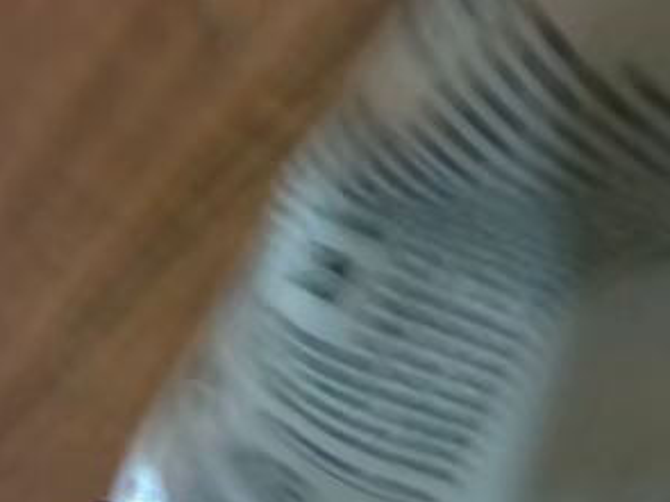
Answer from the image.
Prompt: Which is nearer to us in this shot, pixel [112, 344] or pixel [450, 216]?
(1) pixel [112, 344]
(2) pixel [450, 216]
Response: (2)

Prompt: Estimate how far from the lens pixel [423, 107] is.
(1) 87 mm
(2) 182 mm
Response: (1)

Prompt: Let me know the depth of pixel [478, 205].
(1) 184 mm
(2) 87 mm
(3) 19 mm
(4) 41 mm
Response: (2)

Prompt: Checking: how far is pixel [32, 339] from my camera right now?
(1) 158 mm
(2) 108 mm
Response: (1)

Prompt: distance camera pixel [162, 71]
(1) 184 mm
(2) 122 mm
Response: (2)

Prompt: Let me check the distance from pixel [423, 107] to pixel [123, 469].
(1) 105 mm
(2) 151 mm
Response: (1)

